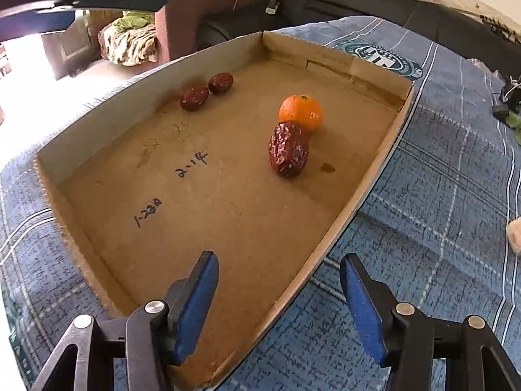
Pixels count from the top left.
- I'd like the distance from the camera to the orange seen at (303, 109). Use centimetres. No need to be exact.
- 19 cm.
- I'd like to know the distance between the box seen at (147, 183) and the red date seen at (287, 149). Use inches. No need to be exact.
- 4 in.
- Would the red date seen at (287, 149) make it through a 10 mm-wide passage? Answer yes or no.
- No.
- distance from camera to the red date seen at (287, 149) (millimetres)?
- 171 mm.
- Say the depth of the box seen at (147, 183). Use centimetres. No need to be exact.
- 17 cm.
